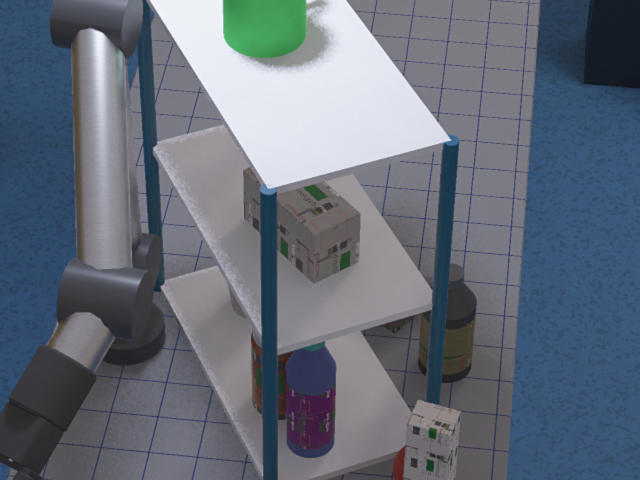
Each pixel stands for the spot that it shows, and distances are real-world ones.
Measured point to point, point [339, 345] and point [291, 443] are 0.6 feet apart.
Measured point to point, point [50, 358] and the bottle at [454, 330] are 1.8 feet apart.
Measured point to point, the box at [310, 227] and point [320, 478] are 1.0 feet apart.
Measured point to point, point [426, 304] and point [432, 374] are 0.3 feet apart.
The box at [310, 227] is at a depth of 7.0 feet.
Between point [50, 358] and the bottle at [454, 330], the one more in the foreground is point [50, 358].
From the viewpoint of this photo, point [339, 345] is 7.9 feet away.
